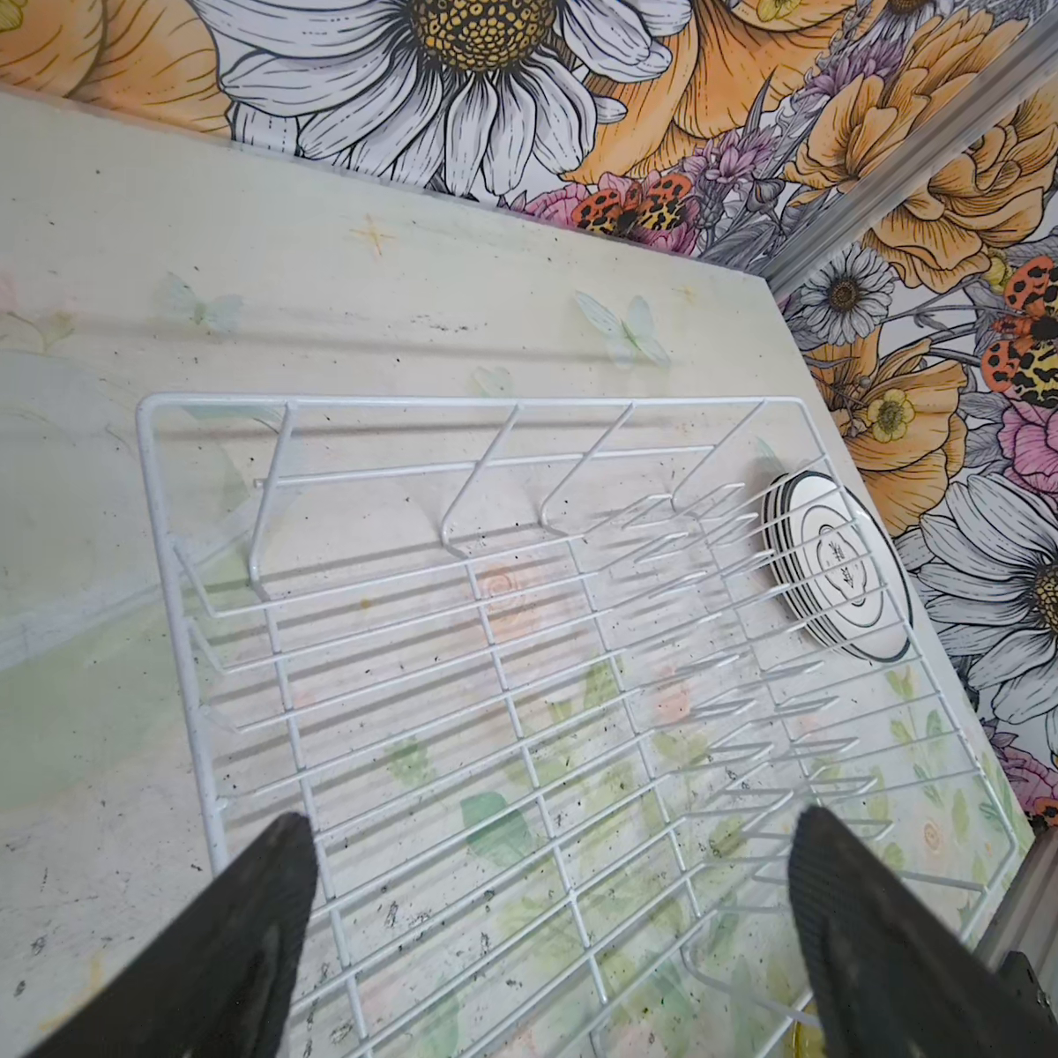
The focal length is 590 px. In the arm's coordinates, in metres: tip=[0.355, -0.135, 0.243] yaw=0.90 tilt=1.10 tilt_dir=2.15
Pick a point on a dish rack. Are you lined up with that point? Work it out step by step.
Dish rack: at (499, 659)
Going straight down, the gripper lands at: (273, 879)
Error right in the picture ≈ 0.098 m
Error up in the picture ≈ 0.105 m
Picture right, in the arm's axes = (cos(yaw), sin(yaw)) = (cos(0.90), sin(0.90)) = (0.622, 0.783)
Picture up, in the arm's axes = (-sin(yaw), cos(yaw)) = (-0.783, 0.622)
Move = error right × picture right + error up × picture up = 0.098 × (0.622, 0.783) + 0.105 × (-0.783, 0.622) = (-0.021, 0.142) m
Goal = tip + move = (0.355, -0.135) + (-0.021, 0.142) = (0.334, 0.007) m
Length of the move = √((-0.021)² + 0.142²) = 0.144 m
Lined up (within 0.02 m)? 0.144 ≥ 0.02, so no
